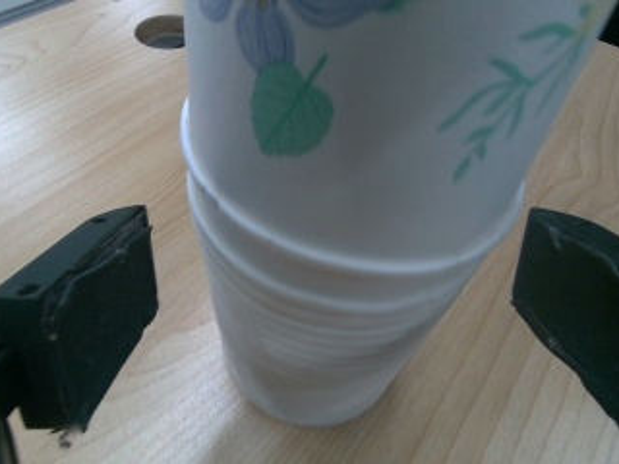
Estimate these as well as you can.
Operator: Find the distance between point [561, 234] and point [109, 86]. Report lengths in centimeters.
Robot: about 27.2cm
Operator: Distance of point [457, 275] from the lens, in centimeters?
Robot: about 8.0cm
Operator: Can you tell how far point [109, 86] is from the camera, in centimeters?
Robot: about 26.3cm
